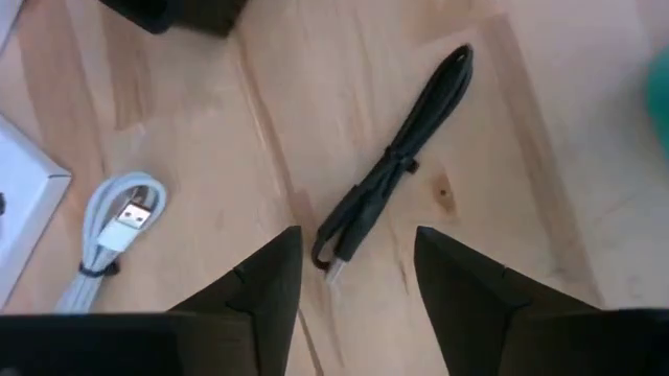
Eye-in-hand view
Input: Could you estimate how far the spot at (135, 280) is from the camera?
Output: 18.5 cm.
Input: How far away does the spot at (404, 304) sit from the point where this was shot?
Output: 15.2 cm.
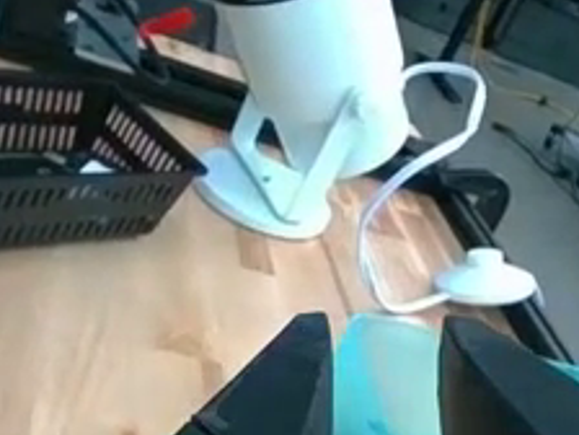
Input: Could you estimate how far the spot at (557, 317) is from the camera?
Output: 262.9 cm.
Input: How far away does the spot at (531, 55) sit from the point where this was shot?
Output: 502.8 cm.
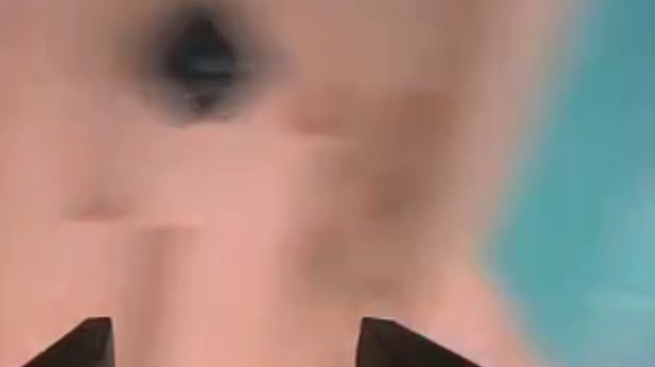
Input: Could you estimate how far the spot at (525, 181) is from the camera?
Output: 29.0 cm.
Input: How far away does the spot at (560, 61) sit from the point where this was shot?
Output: 28.0 cm.
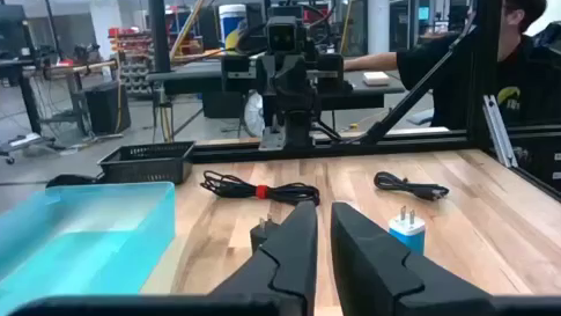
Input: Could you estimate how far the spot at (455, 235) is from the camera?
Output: 46.8 cm.
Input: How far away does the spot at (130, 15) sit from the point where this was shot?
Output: 454.2 cm.
